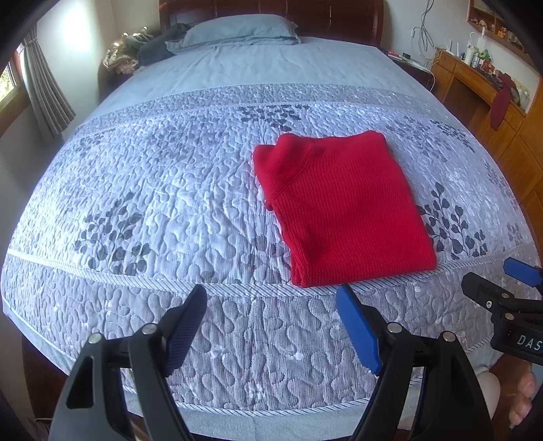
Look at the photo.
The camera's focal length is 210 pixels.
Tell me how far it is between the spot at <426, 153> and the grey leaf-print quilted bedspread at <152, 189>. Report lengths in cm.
59.1 cm
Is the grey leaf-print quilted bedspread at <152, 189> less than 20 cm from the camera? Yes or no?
No
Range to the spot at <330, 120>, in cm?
44.4 cm
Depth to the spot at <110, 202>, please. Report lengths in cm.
32.0 cm
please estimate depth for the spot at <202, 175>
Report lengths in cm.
35.4 cm
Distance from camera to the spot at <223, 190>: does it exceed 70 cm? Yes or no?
No
